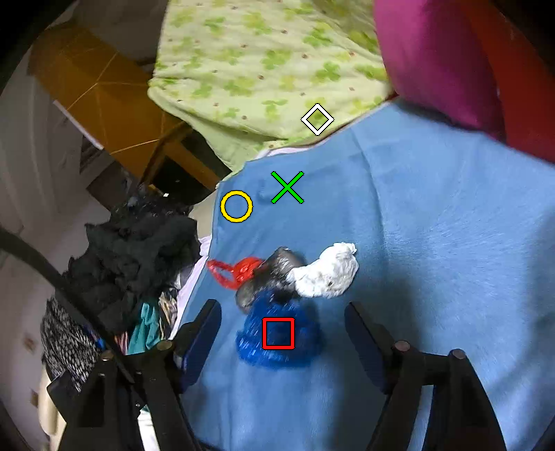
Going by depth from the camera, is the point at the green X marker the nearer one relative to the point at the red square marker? No
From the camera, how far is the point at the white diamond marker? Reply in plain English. It's about 63.8 cm away.
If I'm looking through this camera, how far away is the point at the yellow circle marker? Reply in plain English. Maybe 63.2 cm.
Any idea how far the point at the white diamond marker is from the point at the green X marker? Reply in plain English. Estimated: 32.8 cm.
